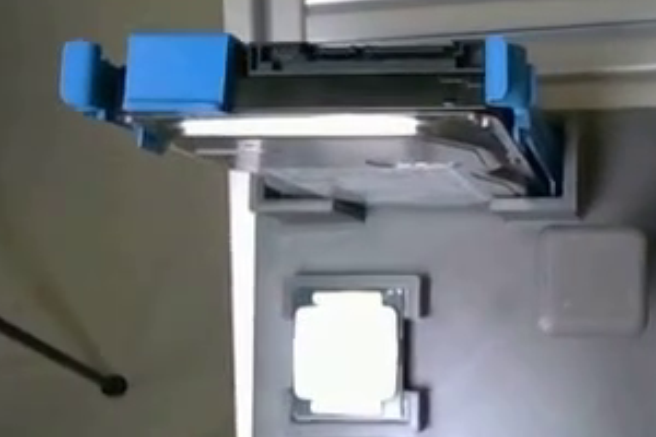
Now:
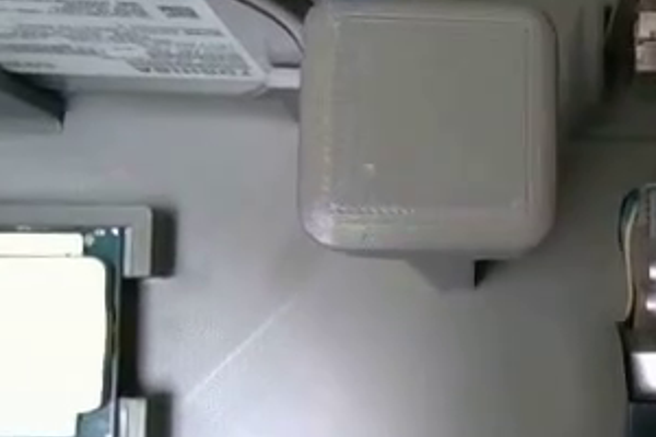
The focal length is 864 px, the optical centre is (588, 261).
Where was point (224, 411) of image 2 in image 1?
[461, 400]
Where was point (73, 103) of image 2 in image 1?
[371, 211]
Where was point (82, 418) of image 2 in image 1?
[383, 403]
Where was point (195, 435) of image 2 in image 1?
[445, 414]
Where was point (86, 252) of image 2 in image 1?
[384, 304]
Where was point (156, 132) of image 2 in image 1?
[419, 227]
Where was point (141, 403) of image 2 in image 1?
[415, 394]
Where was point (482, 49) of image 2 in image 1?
[612, 252]
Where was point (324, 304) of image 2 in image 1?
[521, 334]
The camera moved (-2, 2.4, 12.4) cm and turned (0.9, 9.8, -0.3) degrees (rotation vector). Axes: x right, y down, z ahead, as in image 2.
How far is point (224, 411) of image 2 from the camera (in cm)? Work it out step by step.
Match in image 1: (461, 400)
Lens distortion: small
Corrected for the turn = (461, 400) rotated by (-0.9, -9.8, 0.3) degrees = (303, 419)
Shift in x = 303 - 224 = 79 px
Pixels from centre = 303 - 588 = -285 px
Depth = (focal length · move right - pixels from centre · move ahead) / shift = (864 · (-2) - (-285) · 12.4) / 79 = (-1728 - (-3534)) / 79 = 1806 / 79 = 22.9 cm
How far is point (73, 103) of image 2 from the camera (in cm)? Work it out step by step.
Match in image 1: (371, 211)
Lens distortion: too large to triangulate
Depth ≈ 22.2 cm
